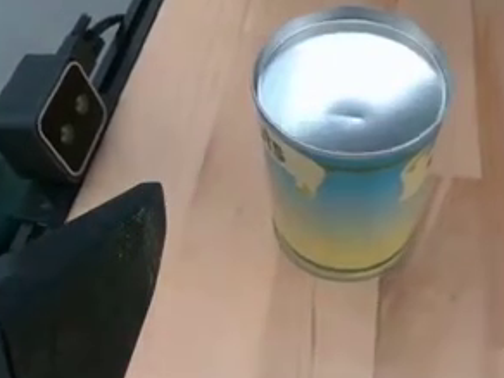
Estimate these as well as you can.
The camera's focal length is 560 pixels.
The width of the can near (352,76) is 6cm.
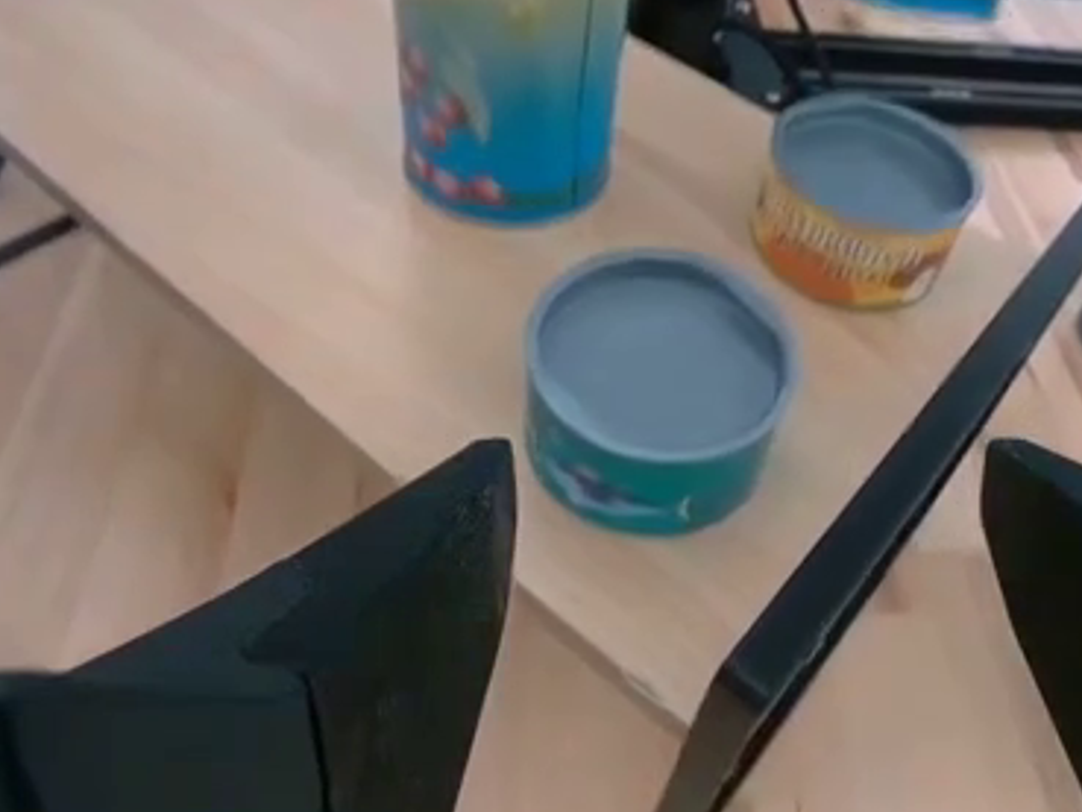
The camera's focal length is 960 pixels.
The width of the tomato-labelled can near (872,177) is 6cm.
